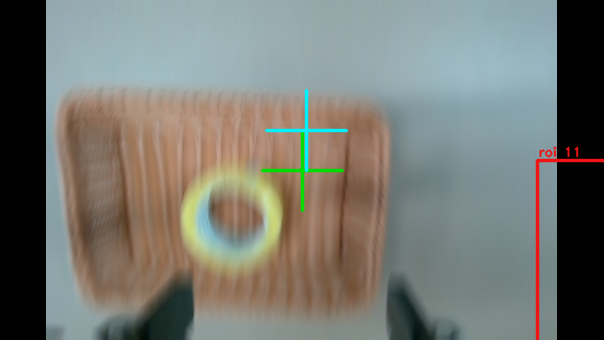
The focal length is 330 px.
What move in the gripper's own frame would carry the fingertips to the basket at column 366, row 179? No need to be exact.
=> right by 7 cm, up by 4 cm, forward by 22 cm
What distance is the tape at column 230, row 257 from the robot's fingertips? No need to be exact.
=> 23 cm
